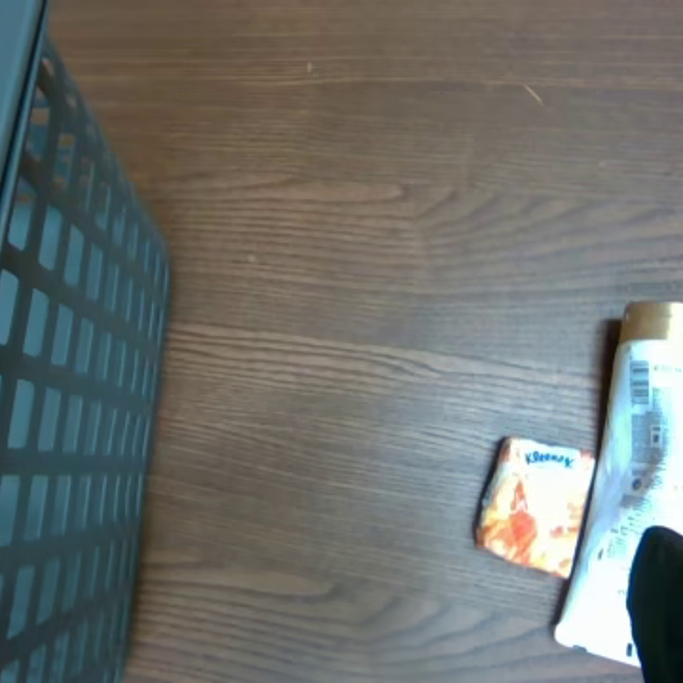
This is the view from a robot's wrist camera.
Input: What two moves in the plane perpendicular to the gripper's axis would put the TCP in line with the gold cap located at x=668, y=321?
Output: right by 21.8 cm; down by 7.4 cm
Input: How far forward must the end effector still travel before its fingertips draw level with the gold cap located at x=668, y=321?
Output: 25.7 cm
